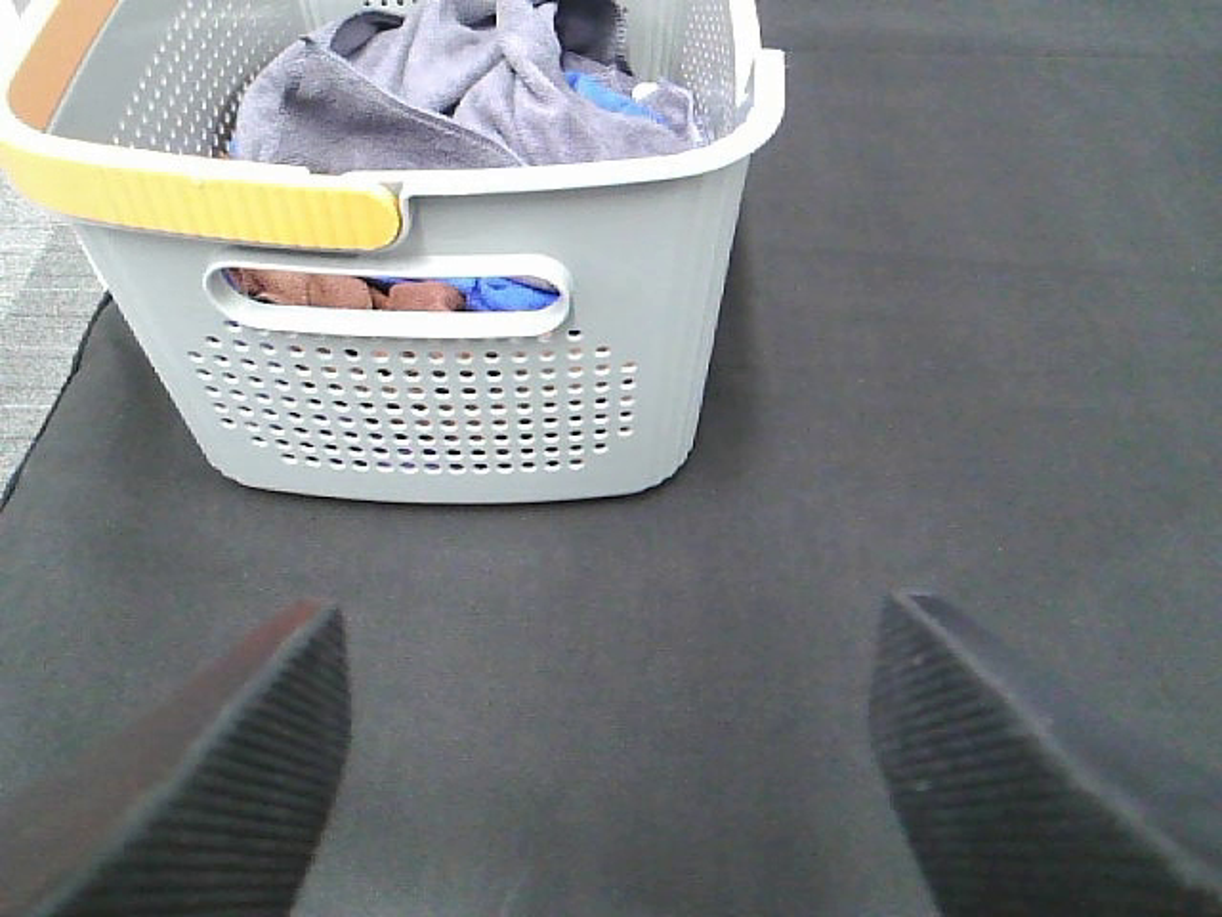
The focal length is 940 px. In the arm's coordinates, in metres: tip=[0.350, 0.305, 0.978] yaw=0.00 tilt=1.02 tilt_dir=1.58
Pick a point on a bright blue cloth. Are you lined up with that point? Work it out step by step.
Bright blue cloth: pixel (587, 86)
Going straight down, the gripper lands: below the picture
Error right in the picture: about -0.009 m
Error up in the picture: about 0.406 m
Picture right, in the arm's axes = (cos(yaw), sin(yaw)) = (cos(0.00), sin(0.00)) = (1.000, 0.000)
Picture up, in the arm's axes = (-sin(yaw), cos(yaw)) = (0.000, 1.000)
Move = error right * picture right + error up * picture up = -0.009 * (1.000, 0.000) + 0.406 * (0.000, 1.000) = (-0.009, 0.406) m
Target = tip + move = (0.350, 0.305) + (-0.009, 0.406) = (0.341, 0.711) m
Distance to move = sqrt((-0.009)^2 + 0.406^2) = 0.406 m
Lined up (within 0.02 m)? 0.406 >= 0.02, so no
